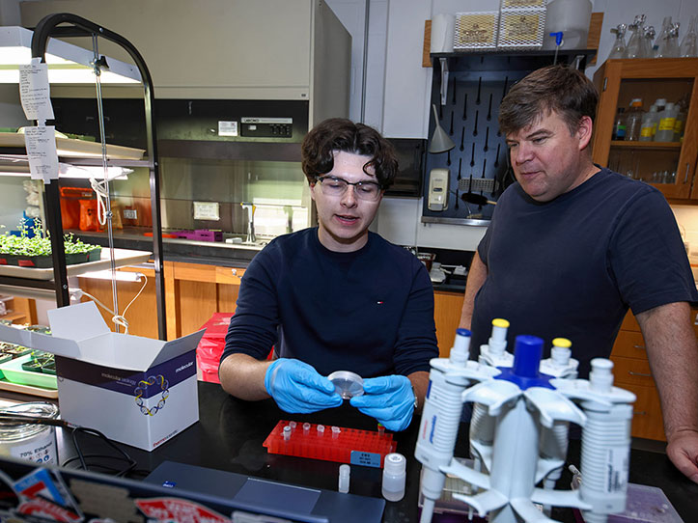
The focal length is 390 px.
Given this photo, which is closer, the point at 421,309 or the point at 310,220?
the point at 421,309

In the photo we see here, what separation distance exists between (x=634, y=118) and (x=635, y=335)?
1322mm

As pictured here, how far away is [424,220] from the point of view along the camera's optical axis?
2.83 m

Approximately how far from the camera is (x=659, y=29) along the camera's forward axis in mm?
2401

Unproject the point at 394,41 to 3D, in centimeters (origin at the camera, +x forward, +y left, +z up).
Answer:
(274, -33, 156)

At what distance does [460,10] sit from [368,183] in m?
2.20

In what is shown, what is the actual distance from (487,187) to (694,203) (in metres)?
1.21

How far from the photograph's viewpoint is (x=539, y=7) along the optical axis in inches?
85.6

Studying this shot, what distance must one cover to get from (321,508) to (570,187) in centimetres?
110

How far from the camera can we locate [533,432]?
442 mm

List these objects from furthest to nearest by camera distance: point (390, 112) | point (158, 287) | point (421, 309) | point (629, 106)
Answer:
1. point (390, 112)
2. point (629, 106)
3. point (158, 287)
4. point (421, 309)

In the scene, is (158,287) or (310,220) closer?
(158,287)

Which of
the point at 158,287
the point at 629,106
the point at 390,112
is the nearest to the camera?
the point at 158,287

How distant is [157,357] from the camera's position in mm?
796

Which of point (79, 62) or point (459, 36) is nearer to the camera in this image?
point (79, 62)

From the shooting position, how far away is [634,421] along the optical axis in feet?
7.21

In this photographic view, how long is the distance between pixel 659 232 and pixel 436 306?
1.50 meters

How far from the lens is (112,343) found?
1.05 metres

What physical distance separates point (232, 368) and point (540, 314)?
89 cm

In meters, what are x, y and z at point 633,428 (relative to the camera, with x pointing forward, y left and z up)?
(2.20, -1.68, -0.99)

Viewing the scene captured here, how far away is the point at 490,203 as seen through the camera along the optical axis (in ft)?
8.75

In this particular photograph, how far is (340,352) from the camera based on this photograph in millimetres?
1166

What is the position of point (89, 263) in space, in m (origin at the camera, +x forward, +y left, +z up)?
(1.56, 0.99, -0.01)
